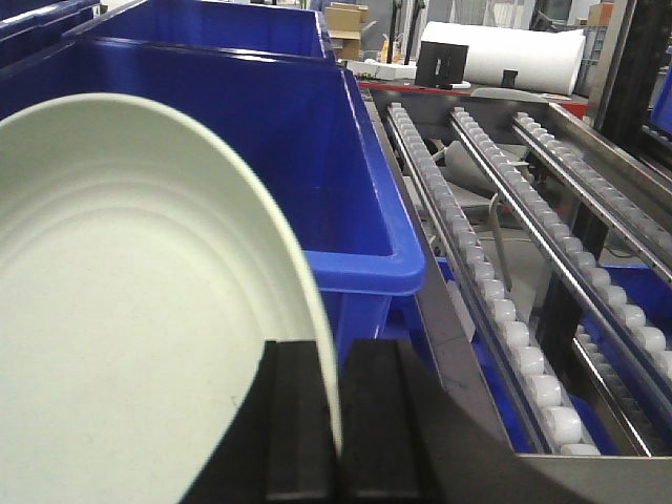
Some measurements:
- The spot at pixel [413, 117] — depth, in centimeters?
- 124.3 cm
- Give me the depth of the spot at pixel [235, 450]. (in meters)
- 0.082 m
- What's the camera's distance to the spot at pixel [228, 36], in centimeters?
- 109.6 cm
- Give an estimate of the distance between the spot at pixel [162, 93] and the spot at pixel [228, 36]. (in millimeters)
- 490 mm
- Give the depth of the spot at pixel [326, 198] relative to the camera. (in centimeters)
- 70.0 cm
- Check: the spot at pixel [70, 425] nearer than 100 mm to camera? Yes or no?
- No
